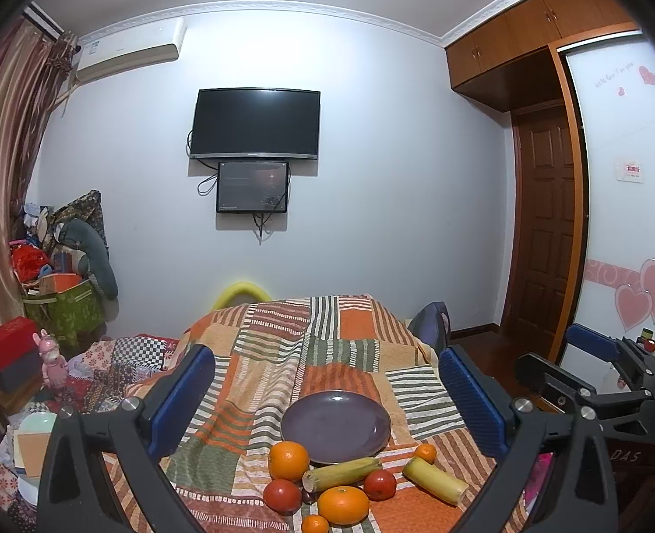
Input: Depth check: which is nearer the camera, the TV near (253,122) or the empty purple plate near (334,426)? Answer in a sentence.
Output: It's the empty purple plate.
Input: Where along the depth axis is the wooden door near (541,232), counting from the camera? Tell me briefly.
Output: Somewhere near 1.600 m.
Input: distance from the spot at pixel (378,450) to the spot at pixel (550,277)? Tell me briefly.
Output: Around 2.001 m.
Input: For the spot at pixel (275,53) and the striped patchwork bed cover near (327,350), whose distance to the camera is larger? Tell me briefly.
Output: The spot at pixel (275,53), I'd say.
